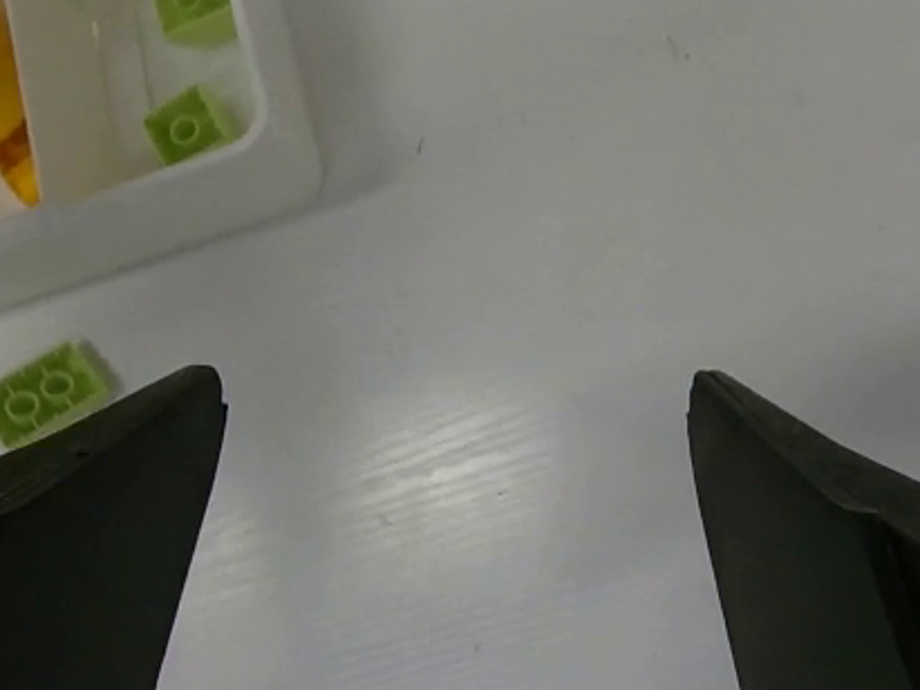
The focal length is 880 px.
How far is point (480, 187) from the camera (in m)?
0.378
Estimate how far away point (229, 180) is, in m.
0.327
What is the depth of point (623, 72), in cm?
37.4
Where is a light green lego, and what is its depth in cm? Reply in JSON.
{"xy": [59, 386], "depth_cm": 38.9}
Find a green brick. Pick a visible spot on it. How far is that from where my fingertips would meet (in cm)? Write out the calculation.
Where the fingertips would meet: pixel (450, 393), depth ≈ 14.9 cm
Green brick: pixel (193, 119), depth ≈ 38.0 cm
Ahead = object depth − fingertip depth = 38.0 − 14.9 = 23.1 cm
Right of the fingertips ≈ -12.1 cm
Down from the fingertips ≈ -8.9 cm
Total distance = √(ahead² + right² + down²) = √(23.1² + (-12.1)² + (-8.9)²) = 27.6 cm
